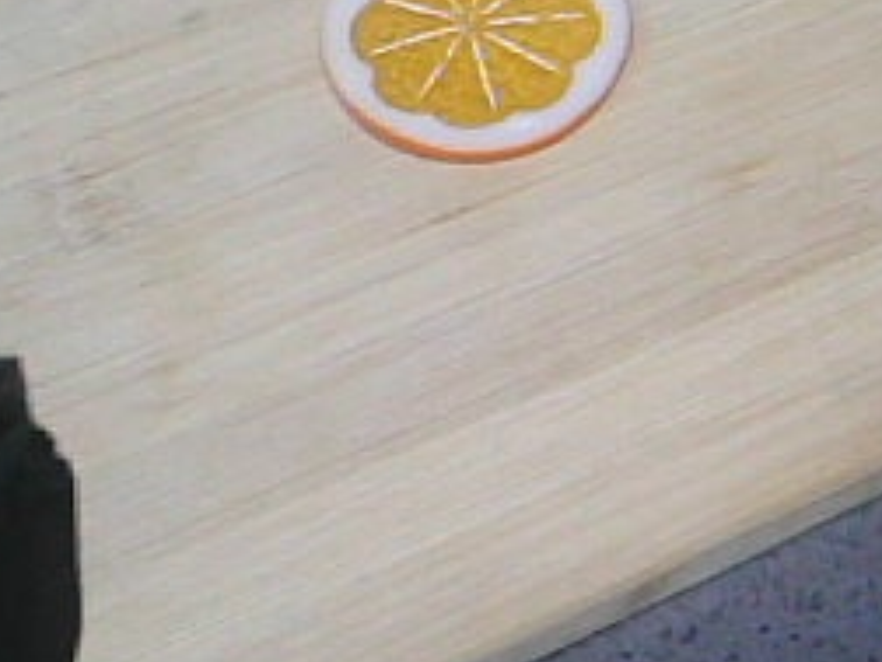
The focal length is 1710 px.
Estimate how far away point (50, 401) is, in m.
0.278
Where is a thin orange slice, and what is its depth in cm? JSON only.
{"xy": [481, 22], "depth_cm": 31.8}
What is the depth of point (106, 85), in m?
0.312
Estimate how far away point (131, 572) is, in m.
0.264
